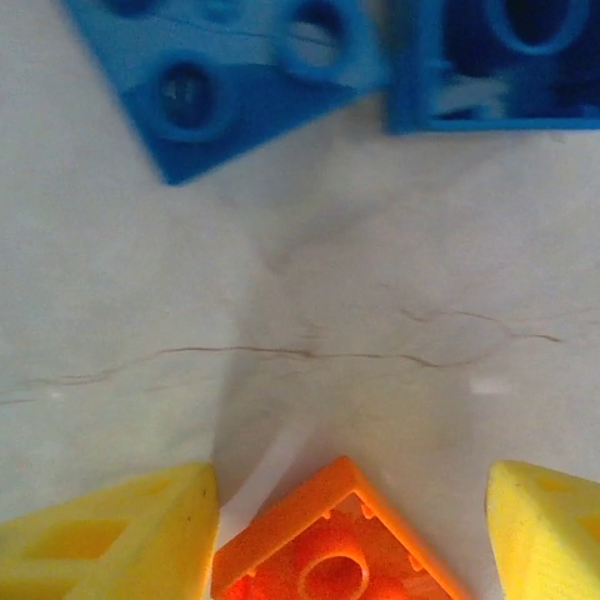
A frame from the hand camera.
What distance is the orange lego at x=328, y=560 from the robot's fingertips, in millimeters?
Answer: 15
